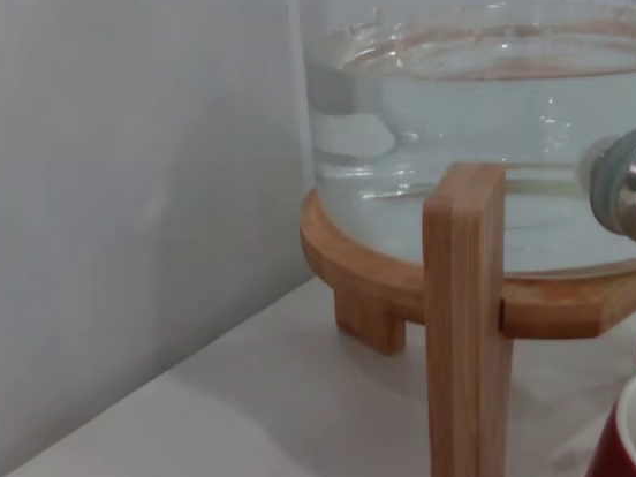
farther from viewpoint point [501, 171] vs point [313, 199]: point [313, 199]
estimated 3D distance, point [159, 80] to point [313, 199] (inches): 3.7
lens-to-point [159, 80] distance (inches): 12.2
